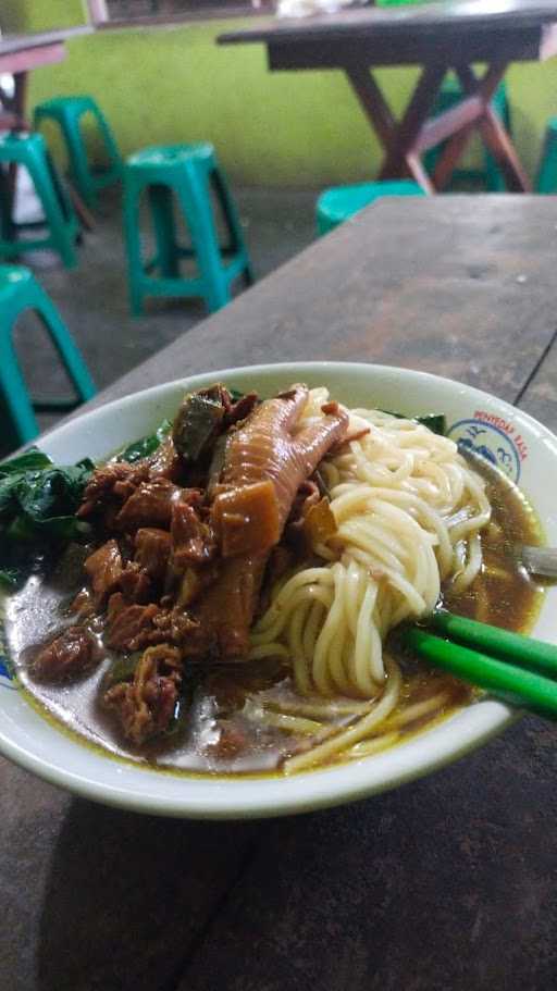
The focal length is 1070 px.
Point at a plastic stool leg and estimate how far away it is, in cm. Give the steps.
Location: (205, 243)
Edge pixels: (189, 169), (219, 309)
Span in pixels = sqrt((219 - 189)^2 + (309 - 169)^2) = 143 px
True span ≈ 40.0 cm
Distance = focal length * true span / span in pixels = 1070 * 40.0 / 143 = 299.3 cm
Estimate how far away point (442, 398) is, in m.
1.282
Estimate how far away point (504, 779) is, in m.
1.070
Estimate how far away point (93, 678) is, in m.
1.112
